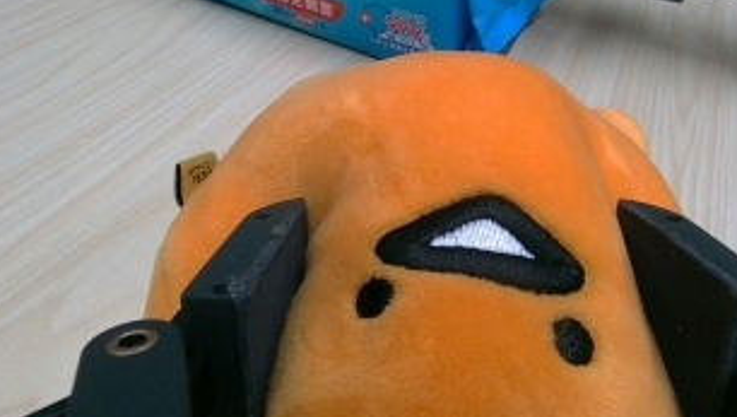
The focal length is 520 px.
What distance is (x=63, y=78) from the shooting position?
27.3 cm

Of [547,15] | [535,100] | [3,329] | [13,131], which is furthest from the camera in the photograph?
[547,15]

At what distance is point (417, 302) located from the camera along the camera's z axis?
78 mm

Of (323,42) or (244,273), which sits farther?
(323,42)

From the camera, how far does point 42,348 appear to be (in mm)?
168

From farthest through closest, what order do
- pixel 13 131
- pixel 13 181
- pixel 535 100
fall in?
pixel 13 131
pixel 13 181
pixel 535 100

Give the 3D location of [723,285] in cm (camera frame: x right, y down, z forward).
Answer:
(4.8, 1.0, 6.6)

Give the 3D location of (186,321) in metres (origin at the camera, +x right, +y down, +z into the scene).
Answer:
(-0.023, 0.015, 0.070)

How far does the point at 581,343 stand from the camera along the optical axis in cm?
7.4

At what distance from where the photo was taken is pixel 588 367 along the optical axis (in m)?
0.071

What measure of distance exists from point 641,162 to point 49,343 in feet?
0.579

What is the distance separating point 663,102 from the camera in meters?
0.275

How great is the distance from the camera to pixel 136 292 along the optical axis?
0.182 m

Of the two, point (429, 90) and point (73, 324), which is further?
point (73, 324)

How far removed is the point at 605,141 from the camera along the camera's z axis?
110 mm

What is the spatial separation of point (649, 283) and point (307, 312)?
5.6 cm

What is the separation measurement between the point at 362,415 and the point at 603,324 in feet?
0.123

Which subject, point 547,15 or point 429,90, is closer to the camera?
point 429,90

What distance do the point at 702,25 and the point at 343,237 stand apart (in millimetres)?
376

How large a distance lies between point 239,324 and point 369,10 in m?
0.236

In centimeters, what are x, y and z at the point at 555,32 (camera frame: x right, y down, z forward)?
(12.1, -11.4, 32.7)

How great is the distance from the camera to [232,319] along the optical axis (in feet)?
0.225

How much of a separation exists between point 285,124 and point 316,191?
1.8 centimetres
